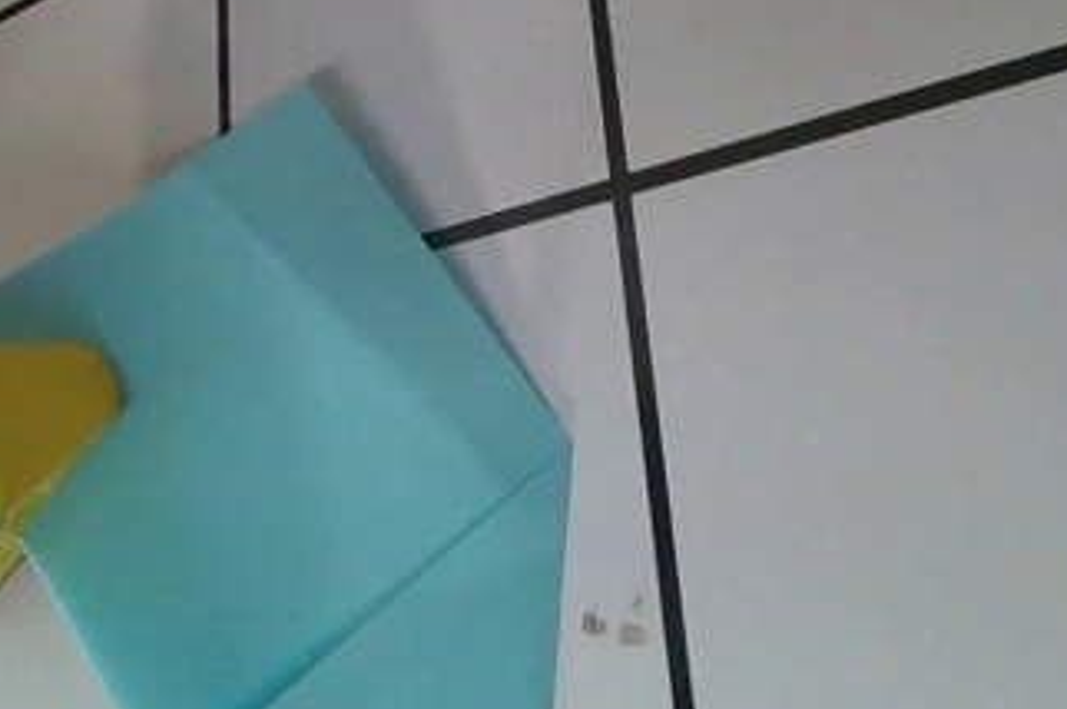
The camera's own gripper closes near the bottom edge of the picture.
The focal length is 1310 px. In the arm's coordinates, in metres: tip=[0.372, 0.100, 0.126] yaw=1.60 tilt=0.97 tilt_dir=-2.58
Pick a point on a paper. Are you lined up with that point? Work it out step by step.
Paper: pixel (299, 558)
Spot straight below the gripper: (995, 645)
Gap right in the image: about -0.120 m
Gap up in the image: about 0.016 m
Image right, in the arm's axes = (cos(yaw), sin(yaw)) = (cos(1.60), sin(1.60)) = (-0.029, 1.000)
Image up, in the arm's axes = (-sin(yaw), cos(yaw)) = (-1.000, -0.029)
Move = gap right * image right + gap up * image up = -0.120 * (-0.029, 1.000) + 0.016 * (-1.000, -0.029) = (-0.013, -0.120) m
New position = tip + move = (0.372, 0.100) + (-0.013, -0.120) = (0.359, -0.020) m
Distance to move = sqrt((-0.013)^2 + (-0.120)^2) = 0.121 m
Lined up (within 0.02 m)? 0.121 >= 0.02, so no
